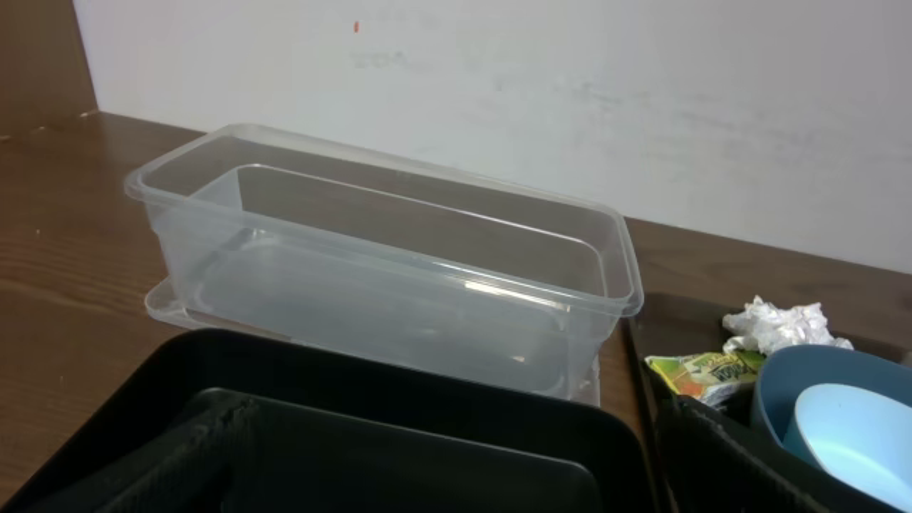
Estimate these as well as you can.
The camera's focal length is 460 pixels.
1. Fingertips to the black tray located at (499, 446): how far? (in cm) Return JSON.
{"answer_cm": 20.1}
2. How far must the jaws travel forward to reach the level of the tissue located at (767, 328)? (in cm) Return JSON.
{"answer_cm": 25.6}
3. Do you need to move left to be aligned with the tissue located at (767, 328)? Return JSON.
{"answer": false}
